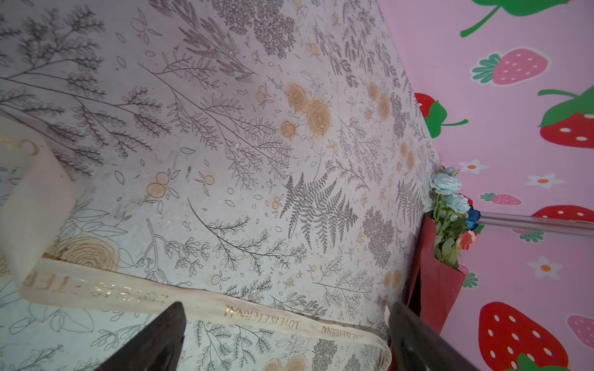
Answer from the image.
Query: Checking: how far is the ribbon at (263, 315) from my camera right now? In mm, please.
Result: 233 millimeters
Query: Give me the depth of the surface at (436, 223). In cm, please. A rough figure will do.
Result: 53 centimeters
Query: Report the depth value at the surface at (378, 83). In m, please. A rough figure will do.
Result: 0.35 meters
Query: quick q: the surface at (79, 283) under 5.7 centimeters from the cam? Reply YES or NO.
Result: NO
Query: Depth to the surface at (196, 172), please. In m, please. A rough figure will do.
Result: 0.18 meters
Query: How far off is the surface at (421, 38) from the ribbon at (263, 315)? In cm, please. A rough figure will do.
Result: 51 centimeters
